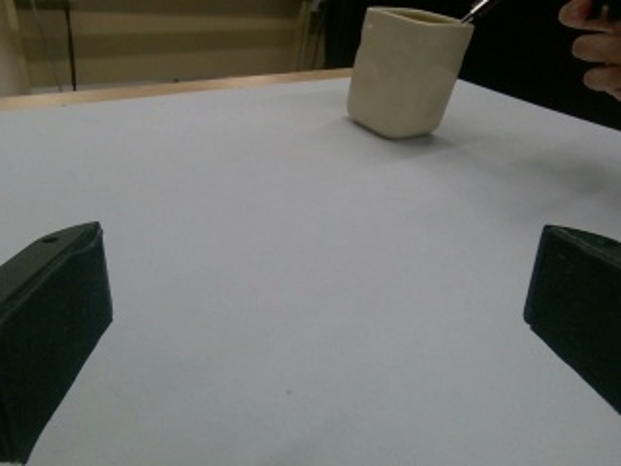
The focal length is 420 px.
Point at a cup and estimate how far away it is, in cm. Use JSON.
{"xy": [414, 41], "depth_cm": 36.3}
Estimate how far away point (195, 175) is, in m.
0.310
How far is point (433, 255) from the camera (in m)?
0.267
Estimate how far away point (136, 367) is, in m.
0.175
